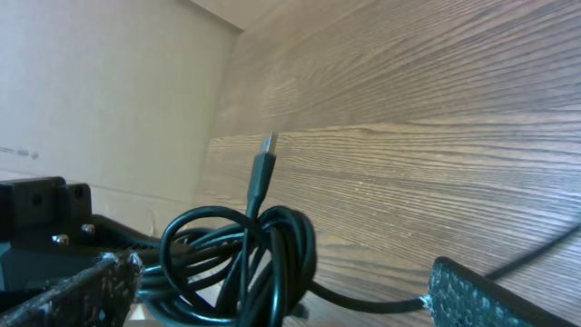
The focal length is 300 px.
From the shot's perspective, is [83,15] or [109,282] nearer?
[109,282]

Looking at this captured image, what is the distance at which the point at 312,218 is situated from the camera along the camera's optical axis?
0.468 meters

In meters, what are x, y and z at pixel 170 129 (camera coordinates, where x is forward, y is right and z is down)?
(0.957, -0.383, -0.105)

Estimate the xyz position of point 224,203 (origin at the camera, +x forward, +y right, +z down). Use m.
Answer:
(0.767, -0.164, 0.109)

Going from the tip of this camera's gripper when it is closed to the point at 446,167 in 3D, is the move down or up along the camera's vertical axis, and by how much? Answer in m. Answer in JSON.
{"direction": "up", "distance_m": 0.029}

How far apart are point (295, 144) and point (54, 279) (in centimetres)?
44.9

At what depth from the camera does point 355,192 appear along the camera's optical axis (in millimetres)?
409

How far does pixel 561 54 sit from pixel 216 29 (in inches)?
38.65

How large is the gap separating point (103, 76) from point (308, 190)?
2.418 feet

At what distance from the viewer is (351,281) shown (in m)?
0.377

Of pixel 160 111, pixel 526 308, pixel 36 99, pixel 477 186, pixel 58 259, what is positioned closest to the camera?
pixel 526 308

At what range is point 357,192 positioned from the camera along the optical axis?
406 mm

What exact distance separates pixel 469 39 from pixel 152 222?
3.146 feet

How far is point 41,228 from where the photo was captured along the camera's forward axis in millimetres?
159

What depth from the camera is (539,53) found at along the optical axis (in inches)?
10.46

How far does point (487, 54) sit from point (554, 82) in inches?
2.80

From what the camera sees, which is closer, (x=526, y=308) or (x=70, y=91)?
(x=526, y=308)

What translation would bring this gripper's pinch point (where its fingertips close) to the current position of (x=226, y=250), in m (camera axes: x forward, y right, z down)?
(0.065, -0.033, 0.013)

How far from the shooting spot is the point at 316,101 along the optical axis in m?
0.538

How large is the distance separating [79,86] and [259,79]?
512mm

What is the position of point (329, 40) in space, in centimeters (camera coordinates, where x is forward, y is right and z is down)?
(55.0, 7.9, -22.7)

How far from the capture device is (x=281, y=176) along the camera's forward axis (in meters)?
0.572

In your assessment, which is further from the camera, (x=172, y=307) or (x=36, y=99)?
(x=36, y=99)

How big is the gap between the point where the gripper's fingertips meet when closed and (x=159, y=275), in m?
0.085

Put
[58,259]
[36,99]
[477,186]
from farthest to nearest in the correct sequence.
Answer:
[36,99] → [477,186] → [58,259]

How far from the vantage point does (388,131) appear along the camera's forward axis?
0.386m

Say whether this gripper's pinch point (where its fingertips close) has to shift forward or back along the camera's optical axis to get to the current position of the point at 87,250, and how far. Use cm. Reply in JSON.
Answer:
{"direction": "forward", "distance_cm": 5.1}
